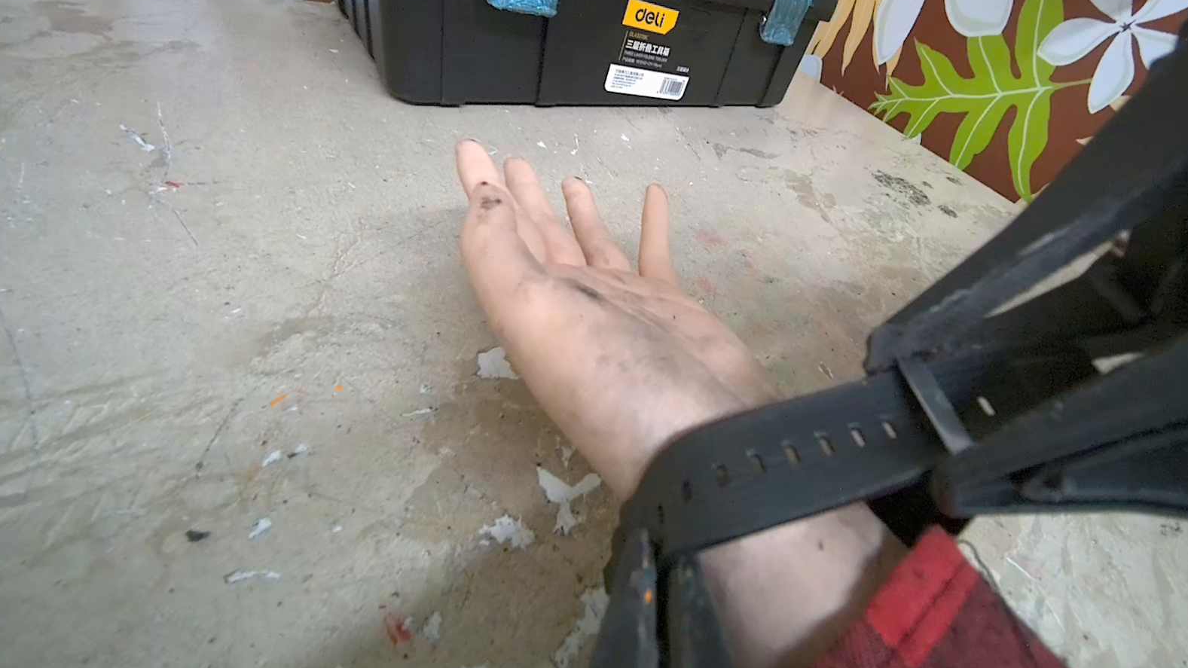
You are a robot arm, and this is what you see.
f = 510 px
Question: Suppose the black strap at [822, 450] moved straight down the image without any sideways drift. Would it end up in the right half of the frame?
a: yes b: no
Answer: a

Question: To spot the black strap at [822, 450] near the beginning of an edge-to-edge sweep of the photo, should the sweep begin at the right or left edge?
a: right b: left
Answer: a

